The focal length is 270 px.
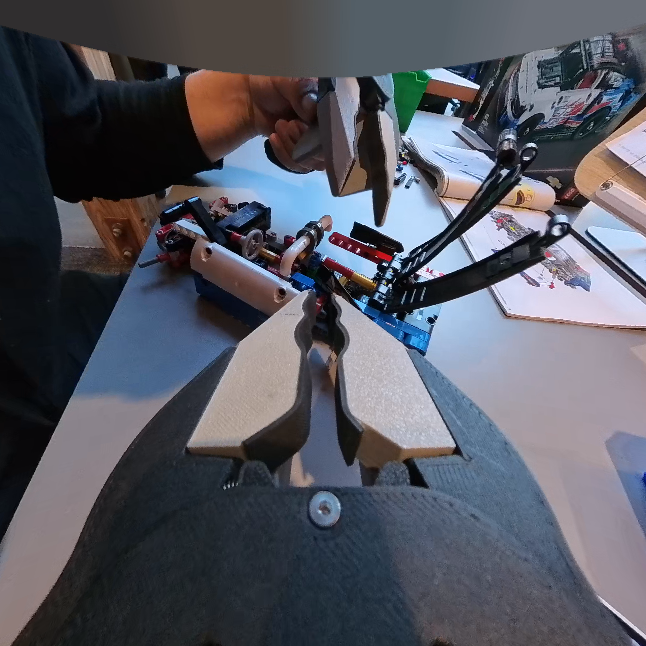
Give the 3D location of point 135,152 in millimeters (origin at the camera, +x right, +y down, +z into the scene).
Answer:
(-194, -176, 280)

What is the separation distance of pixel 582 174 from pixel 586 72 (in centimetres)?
23.7

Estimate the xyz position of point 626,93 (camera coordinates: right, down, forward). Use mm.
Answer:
(454, -344, 406)

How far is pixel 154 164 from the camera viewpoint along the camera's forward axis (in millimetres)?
291

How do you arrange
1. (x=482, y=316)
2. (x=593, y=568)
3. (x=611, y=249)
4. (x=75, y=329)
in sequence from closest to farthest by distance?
1. (x=593, y=568)
2. (x=75, y=329)
3. (x=482, y=316)
4. (x=611, y=249)

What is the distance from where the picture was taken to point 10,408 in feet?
0.507

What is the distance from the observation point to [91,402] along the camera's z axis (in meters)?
0.163

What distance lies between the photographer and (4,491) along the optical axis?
0.137 meters

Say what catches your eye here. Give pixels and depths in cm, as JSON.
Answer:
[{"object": "open instruction booklet", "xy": [541, 272], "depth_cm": 33.5}, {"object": "dark sleeve", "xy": [105, 122], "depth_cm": 26.5}, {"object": "white cylinder panel", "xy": [244, 276], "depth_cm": 18.8}, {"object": "green bin", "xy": [409, 94], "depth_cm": 57.2}]

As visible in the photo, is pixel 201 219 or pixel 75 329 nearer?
pixel 201 219

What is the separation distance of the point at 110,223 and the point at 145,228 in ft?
0.369

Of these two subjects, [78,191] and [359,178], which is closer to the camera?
[359,178]

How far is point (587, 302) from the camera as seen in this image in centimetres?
30.9

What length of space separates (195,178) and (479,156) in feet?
1.900

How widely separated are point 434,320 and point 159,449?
0.173 meters

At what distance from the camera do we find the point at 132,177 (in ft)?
0.976

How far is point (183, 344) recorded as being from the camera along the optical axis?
19.7 centimetres

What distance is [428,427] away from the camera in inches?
2.72
